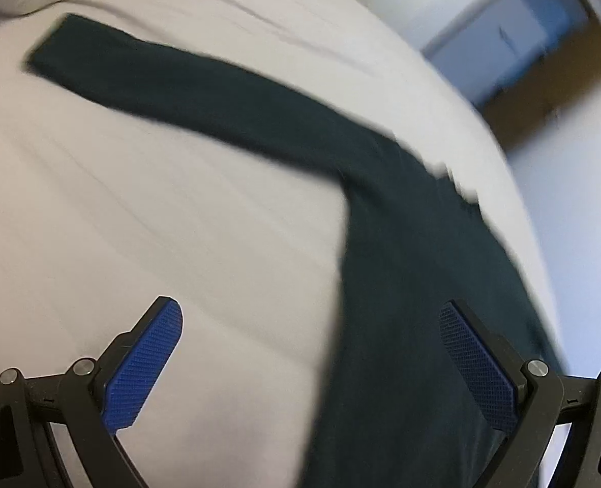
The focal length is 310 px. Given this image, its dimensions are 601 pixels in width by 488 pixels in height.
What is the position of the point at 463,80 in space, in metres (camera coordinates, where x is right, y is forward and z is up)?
(1.898, 2.923, 1.861)

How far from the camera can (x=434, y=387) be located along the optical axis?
274 millimetres

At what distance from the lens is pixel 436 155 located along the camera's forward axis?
0.616 m

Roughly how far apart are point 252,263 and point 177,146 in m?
0.113

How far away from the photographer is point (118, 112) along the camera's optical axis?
0.209m

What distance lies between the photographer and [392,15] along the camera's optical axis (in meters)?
1.843

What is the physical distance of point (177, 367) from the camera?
16.6cm

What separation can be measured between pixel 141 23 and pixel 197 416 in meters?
0.394

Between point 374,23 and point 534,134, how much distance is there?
1.787 m

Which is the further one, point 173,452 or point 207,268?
point 207,268

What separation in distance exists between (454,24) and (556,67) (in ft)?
3.475

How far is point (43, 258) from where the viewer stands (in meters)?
0.141

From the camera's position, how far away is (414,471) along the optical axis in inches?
8.37

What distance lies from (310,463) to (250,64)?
428 millimetres

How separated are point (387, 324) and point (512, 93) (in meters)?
3.148

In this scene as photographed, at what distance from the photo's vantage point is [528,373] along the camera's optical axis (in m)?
0.063

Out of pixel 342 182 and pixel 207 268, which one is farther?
pixel 342 182

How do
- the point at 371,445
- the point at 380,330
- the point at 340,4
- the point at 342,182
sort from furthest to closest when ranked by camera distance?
the point at 340,4 → the point at 342,182 → the point at 380,330 → the point at 371,445

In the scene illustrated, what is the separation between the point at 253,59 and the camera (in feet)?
1.201

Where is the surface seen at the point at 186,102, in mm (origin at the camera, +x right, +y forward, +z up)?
(-104, 248, 125)

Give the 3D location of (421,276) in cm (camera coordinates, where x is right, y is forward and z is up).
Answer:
(14.0, 34.4, -4.0)

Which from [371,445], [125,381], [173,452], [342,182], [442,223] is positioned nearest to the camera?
[125,381]

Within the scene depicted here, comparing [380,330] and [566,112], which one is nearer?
[380,330]
